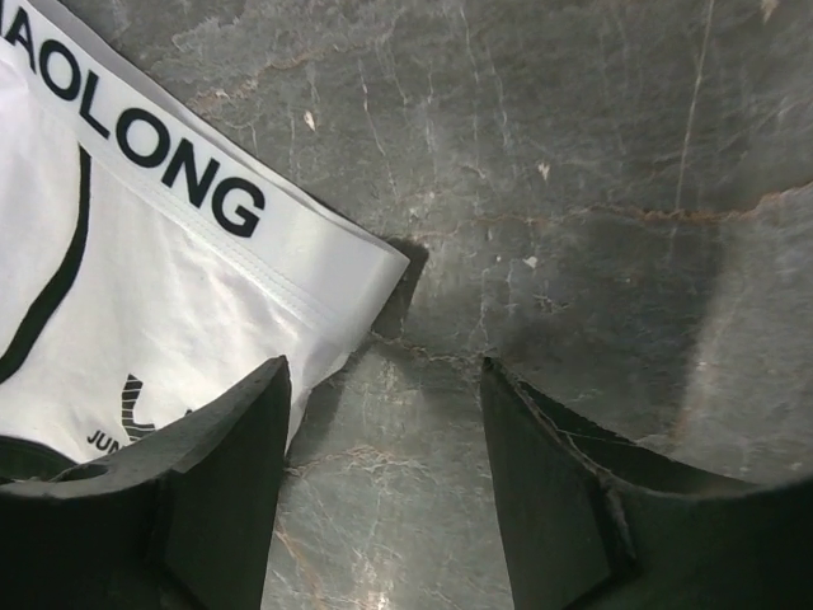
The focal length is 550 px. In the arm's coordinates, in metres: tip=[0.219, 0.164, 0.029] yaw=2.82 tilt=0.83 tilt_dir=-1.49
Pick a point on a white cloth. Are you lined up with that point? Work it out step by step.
White cloth: at (95, 254)
Going straight down, the gripper lands at: (411, 353)
Error right in the image ~ -0.129 m
Error up in the image ~ 0.028 m
Image right, in the arm's axes = (cos(yaw), sin(yaw)) = (cos(2.82), sin(2.82)) = (-0.949, 0.316)
Image up, in the arm's axes = (-sin(yaw), cos(yaw)) = (-0.316, -0.949)
Move = error right * image right + error up * image up = -0.129 * (-0.949, 0.316) + 0.028 * (-0.316, -0.949) = (0.114, -0.067) m
Goal = tip + move = (0.219, 0.164) + (0.114, -0.067) = (0.333, 0.097) m
Length of the move = sqrt(0.114**2 + (-0.067)**2) = 0.132 m
Lined up (within 0.02 m)? 0.132 >= 0.02, so no
